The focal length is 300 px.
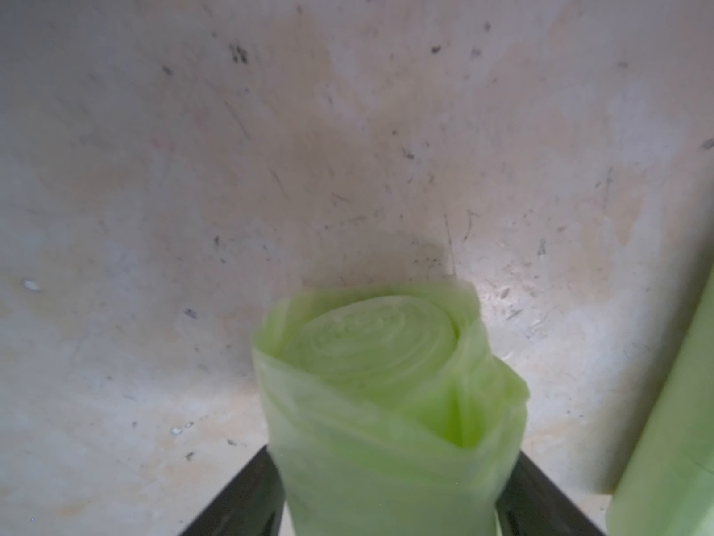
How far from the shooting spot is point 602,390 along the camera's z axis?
0.107 meters

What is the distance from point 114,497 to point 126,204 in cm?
12.6

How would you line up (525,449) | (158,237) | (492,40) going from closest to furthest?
(492,40) → (158,237) → (525,449)

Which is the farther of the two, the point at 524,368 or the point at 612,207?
the point at 524,368

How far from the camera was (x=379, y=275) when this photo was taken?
92mm

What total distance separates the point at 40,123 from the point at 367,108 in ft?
0.258

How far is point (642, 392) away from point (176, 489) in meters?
0.197

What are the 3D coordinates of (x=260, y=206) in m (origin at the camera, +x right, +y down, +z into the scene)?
(-0.026, -0.015, 0.086)

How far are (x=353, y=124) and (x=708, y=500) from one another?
146mm

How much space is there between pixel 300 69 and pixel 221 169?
31 mm

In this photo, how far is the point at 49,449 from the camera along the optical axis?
0.403ft

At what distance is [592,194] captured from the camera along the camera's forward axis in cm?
8.1

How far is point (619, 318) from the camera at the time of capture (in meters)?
0.095

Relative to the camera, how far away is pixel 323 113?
0.077 metres

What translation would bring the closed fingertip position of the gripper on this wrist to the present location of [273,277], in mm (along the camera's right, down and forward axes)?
(-33, -52, 1)

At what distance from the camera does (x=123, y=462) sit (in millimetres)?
125

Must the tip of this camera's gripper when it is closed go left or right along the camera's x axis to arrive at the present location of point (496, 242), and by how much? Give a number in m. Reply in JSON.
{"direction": "right", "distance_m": 0.034}

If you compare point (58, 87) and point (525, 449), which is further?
point (525, 449)

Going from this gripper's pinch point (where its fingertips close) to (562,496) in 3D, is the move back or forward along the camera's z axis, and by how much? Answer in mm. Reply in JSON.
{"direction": "back", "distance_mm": 29}

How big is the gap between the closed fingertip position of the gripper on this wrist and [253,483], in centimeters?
3.9

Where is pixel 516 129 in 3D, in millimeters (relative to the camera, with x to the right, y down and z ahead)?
(41, -33, 76)

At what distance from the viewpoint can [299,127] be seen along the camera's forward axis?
3.08 inches

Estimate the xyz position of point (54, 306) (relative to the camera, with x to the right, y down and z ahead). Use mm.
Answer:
(-92, 11, 99)

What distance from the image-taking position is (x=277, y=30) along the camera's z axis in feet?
0.234

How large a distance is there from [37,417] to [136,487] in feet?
0.148

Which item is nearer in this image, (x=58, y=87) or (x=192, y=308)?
(x=58, y=87)

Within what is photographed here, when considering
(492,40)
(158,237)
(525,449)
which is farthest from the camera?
(525,449)
